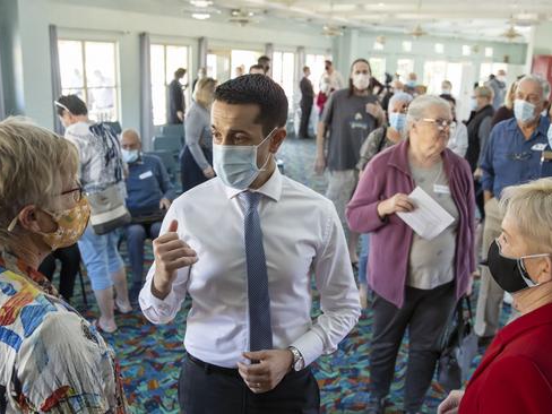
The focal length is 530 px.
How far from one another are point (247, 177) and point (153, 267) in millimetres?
383

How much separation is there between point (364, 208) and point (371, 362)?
0.85 meters

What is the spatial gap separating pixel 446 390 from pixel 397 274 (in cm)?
114

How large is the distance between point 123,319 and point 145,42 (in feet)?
25.1

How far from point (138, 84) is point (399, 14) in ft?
25.2

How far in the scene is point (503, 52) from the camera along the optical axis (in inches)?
1057

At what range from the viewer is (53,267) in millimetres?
3847

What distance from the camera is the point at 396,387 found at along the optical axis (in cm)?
328

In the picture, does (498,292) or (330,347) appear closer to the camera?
(330,347)

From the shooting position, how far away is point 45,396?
1.02m

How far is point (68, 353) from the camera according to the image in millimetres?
1024

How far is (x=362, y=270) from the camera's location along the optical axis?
4161 millimetres

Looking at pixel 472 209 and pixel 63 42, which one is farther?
pixel 63 42

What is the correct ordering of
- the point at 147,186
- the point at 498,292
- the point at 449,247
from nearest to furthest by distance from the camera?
the point at 449,247
the point at 498,292
the point at 147,186

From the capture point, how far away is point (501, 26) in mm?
18129

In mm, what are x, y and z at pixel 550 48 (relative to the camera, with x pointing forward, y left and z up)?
(13970, -7382, 4276)

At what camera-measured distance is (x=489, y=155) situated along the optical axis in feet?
12.1

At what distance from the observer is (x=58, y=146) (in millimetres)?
1186

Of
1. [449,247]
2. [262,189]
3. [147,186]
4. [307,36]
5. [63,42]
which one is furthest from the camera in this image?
[307,36]

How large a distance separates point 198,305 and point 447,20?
16.4 meters

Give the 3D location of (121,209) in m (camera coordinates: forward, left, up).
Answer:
(3.62, 1.05, -0.02)

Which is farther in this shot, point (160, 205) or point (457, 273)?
point (160, 205)

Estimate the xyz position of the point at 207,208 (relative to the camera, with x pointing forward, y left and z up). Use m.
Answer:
(1.62, 0.21, -0.01)
